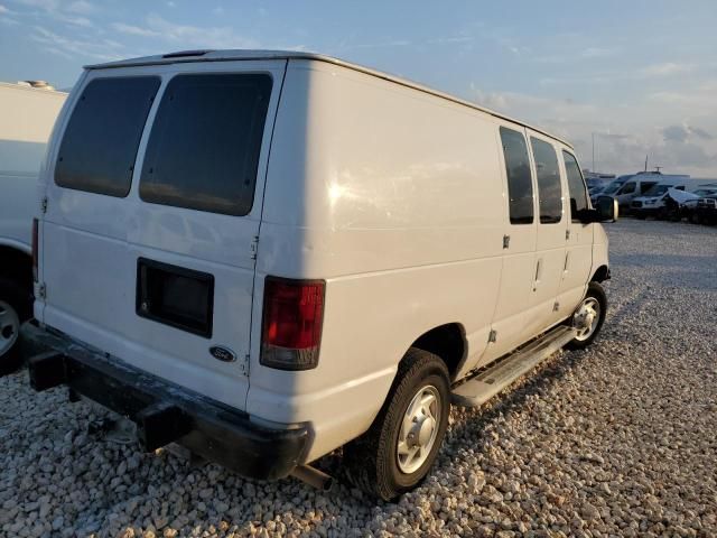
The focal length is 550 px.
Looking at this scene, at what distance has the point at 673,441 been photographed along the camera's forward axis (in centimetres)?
415

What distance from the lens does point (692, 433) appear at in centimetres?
429

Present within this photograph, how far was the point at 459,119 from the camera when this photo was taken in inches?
125

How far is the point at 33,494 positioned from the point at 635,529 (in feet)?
10.8

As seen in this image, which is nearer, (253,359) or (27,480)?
(253,359)

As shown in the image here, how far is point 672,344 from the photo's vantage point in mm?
6668

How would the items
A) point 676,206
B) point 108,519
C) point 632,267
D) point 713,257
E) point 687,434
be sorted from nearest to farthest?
1. point 108,519
2. point 687,434
3. point 632,267
4. point 713,257
5. point 676,206

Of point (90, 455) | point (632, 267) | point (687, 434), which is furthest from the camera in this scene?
point (632, 267)

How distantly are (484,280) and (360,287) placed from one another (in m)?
1.23

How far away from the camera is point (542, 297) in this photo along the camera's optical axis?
176 inches

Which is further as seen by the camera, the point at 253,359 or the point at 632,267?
the point at 632,267

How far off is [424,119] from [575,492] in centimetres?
240

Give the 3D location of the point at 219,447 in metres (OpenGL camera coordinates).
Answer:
(-0.60, -0.77, -2.37)

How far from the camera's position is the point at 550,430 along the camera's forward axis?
4.11m

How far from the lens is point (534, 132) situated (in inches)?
167

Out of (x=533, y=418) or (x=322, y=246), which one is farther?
(x=533, y=418)

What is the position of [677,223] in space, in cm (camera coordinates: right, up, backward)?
(1552, 221, -2689)

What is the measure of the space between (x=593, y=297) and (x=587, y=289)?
319 millimetres

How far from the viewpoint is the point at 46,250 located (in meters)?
3.19

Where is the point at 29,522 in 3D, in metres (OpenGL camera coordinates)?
(-1.61, -1.24, -2.71)

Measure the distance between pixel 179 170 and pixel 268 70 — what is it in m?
0.63

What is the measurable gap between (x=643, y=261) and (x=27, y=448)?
46.2 ft

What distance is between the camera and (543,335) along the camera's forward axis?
5.29m
